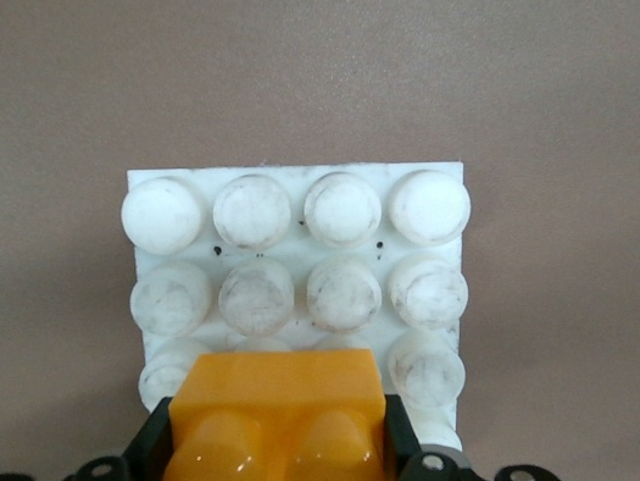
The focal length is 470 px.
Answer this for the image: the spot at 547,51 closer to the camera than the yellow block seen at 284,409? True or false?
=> False.
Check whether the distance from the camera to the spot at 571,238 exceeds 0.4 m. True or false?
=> False.
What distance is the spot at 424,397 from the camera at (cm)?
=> Approx. 17.2 cm.
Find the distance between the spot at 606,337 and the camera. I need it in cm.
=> Approx. 19.8 cm.
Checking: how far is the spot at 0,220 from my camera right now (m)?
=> Approx. 0.178 m.
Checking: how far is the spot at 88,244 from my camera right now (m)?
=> Approx. 0.182 m.
